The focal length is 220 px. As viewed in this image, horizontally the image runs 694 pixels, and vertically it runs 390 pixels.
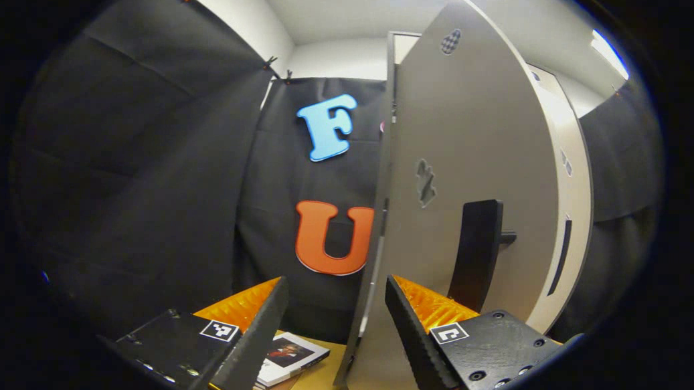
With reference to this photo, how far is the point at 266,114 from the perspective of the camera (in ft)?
2.873

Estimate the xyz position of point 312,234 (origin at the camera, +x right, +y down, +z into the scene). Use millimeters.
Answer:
(-131, 170, 787)

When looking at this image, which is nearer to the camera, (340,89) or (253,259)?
(253,259)

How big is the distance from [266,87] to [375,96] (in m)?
0.530

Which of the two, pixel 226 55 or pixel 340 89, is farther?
pixel 340 89

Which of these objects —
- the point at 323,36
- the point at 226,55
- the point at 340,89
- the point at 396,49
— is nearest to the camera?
the point at 396,49

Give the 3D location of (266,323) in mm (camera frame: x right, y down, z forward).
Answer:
(-44, 81, 92)

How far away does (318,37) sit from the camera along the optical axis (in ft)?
4.707

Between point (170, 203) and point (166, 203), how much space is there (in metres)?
0.012

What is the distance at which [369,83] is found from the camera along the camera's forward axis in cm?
92.9

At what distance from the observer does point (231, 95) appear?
66.8 centimetres

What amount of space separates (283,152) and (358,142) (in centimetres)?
32.0

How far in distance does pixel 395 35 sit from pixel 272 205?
769 millimetres

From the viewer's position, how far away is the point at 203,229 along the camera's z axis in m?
0.619

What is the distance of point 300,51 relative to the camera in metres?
1.499

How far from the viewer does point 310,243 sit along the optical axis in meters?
0.778

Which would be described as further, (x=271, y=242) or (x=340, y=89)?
(x=340, y=89)

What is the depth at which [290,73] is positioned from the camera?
95.7 centimetres

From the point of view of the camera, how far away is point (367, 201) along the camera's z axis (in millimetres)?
820

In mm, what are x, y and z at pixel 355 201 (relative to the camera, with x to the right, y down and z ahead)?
(34, 30, 823)

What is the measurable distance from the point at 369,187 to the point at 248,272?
642 millimetres

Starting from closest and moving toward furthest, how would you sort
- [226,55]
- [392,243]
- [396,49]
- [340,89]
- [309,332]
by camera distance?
1. [392,243]
2. [396,49]
3. [226,55]
4. [309,332]
5. [340,89]

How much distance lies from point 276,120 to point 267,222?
517 mm
